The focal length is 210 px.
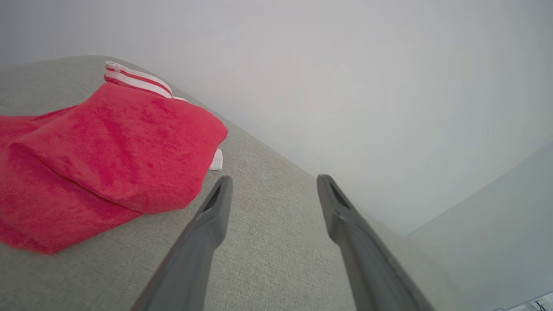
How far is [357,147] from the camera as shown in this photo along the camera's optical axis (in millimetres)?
602

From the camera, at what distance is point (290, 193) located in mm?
362

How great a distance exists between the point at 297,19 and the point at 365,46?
16.2 cm

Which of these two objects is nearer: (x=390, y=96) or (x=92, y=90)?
(x=92, y=90)

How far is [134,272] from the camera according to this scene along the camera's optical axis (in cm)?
16.9

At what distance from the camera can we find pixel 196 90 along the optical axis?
53.4 cm

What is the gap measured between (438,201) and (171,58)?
2.942 ft

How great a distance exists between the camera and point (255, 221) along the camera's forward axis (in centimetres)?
27.3

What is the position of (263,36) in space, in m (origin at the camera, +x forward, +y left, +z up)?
(0.467, 0.025, 0.249)

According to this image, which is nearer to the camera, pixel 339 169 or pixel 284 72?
pixel 284 72

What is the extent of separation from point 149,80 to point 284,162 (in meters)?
0.280

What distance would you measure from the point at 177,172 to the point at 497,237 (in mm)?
1188

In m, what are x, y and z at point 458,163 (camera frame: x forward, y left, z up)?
(0.616, -0.544, -0.043)

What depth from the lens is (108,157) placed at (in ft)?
0.555

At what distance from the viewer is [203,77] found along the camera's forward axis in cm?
51.8

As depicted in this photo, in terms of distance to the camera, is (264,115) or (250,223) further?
(264,115)

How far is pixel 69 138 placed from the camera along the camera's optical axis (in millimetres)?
159
